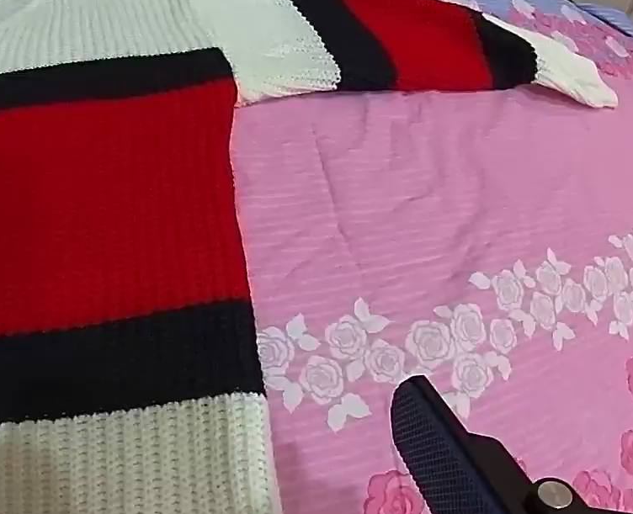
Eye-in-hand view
The range offset of the point at (457,71) beyond the point at (196,50) is 6.2 cm.
The point at (586,416) is at a depth of 26.6 cm.
The depth of the point at (247,306) is 24.5 cm.
The camera sees the point at (405,241) at a depth of 30.3 cm.
